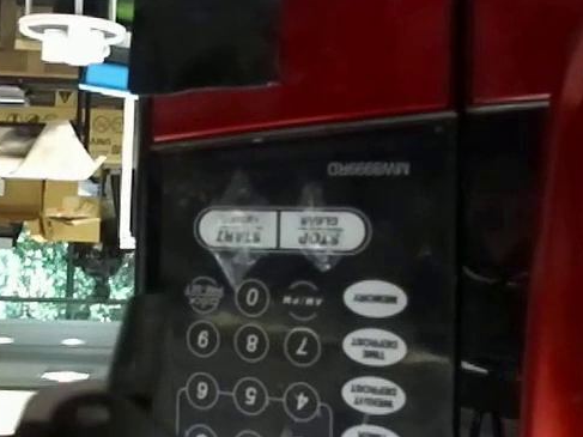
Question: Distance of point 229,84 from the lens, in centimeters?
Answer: Around 24.5 cm.

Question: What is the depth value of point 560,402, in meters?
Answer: Around 0.178 m.

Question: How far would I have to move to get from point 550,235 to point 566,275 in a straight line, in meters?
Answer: Around 0.010 m.

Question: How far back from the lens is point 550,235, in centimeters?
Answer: Around 18.5 cm.

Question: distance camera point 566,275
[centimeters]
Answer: Around 18.1 cm.

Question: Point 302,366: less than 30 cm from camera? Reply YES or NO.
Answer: YES.

